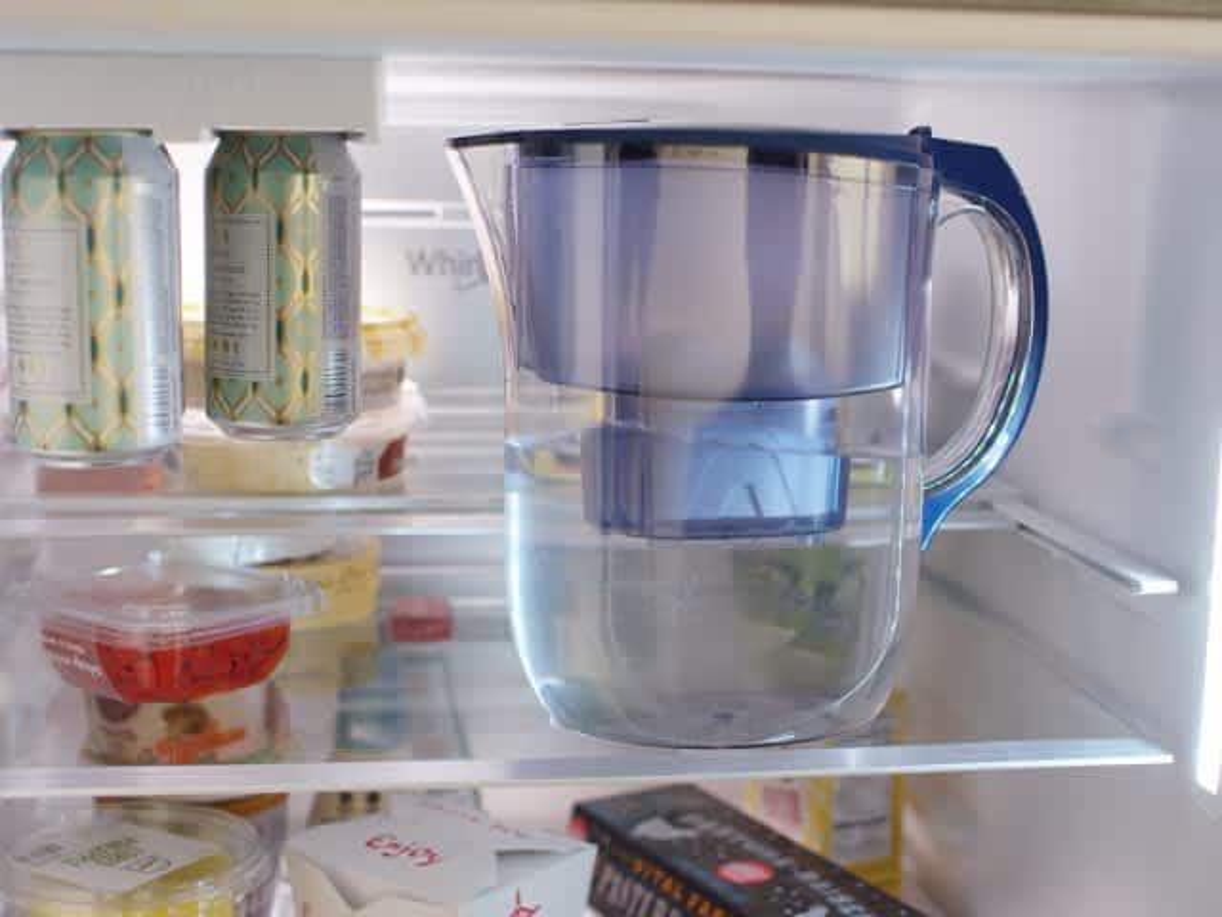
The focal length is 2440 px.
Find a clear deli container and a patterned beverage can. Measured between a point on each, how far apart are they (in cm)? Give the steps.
Clear deli container: at (167, 629), depth ≈ 108.8 cm
Patterned beverage can: at (281, 283), depth ≈ 101.3 cm
Difference in the image plane ≈ 16.1 cm
Depth difference = 108.8 - 101.3 = 7.5 cm
Distance = √(difference in the image plane² + depth difference²) = √(16.1² + 7.5²) = 17.8 cm
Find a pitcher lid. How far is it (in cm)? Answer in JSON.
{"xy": [711, 140], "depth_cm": 90.6}
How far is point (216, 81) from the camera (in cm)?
94.3
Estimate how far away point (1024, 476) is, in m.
1.187
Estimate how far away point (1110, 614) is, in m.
1.087
